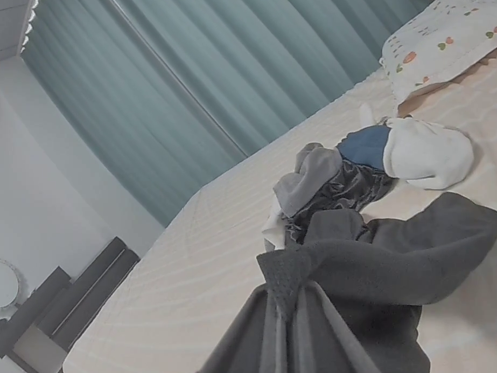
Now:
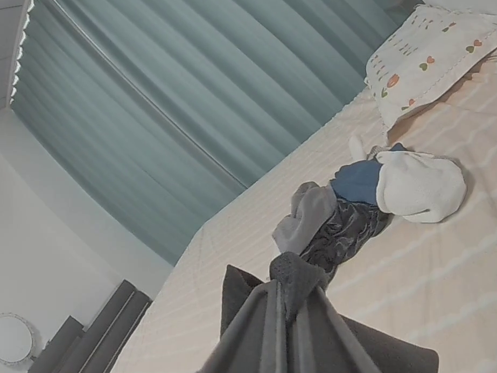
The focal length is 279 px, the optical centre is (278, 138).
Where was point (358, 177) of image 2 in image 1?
[366, 140]
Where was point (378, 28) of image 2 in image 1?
[398, 13]
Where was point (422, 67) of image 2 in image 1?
[440, 47]
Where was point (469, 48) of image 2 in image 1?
[489, 33]
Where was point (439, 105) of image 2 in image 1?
[453, 85]
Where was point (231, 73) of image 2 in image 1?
[247, 40]
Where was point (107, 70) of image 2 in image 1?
[123, 26]
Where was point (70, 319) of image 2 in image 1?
[58, 270]
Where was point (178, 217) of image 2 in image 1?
[176, 180]
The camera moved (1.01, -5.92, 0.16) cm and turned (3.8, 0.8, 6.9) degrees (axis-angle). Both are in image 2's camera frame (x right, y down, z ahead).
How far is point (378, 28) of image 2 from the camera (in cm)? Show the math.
Match in image 1: (398, 13)
Lens distortion: too large to triangulate
Depth: about 149.0 cm
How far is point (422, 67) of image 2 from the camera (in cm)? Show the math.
Match in image 1: (440, 47)
Lens distortion: too large to triangulate
Depth: about 68.4 cm
